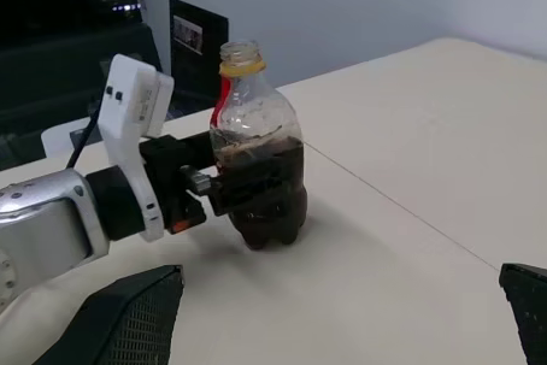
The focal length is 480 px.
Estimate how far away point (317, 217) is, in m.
0.411
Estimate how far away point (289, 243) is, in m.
0.383
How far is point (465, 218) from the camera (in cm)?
38.7
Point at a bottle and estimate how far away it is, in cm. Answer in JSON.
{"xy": [254, 123], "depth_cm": 31.5}
